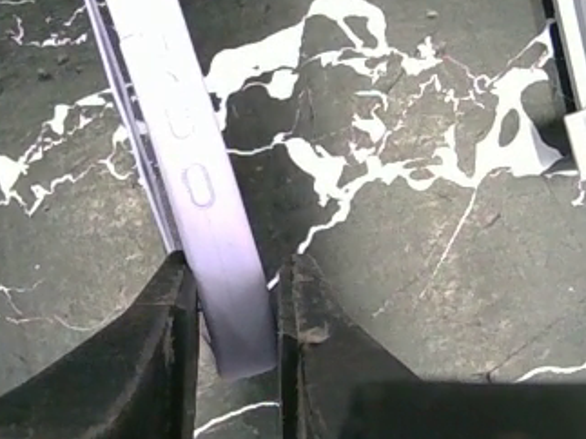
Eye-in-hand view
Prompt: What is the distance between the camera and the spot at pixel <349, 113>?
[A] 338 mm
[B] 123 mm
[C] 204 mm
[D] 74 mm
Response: C

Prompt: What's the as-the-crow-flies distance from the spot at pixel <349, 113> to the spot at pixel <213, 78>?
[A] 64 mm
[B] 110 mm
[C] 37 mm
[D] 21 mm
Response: C

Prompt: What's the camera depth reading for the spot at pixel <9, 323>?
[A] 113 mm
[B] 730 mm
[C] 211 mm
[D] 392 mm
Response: C

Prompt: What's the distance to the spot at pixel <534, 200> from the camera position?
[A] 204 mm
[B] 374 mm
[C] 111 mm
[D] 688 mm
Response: A

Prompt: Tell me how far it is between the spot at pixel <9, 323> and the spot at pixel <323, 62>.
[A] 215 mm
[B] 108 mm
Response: B

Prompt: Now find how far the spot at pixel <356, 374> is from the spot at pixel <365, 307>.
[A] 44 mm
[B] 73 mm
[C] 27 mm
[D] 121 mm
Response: D

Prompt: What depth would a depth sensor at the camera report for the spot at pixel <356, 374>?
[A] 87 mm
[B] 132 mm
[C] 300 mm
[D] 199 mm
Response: A

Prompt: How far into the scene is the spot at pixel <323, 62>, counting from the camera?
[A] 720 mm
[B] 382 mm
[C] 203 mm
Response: C

